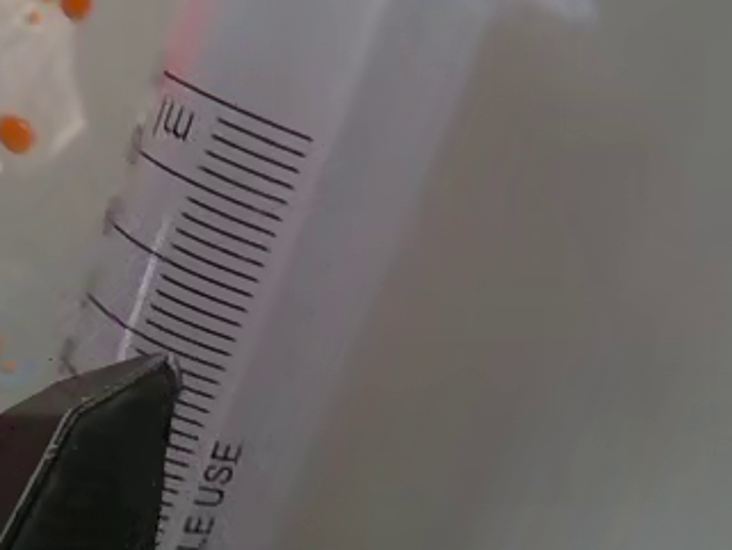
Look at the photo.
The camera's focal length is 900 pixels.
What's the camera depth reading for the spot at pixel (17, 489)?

6.8 centimetres.

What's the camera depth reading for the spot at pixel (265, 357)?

12.4 centimetres.

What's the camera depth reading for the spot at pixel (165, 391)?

9.5 centimetres.

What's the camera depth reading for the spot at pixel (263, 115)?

11.7 centimetres.

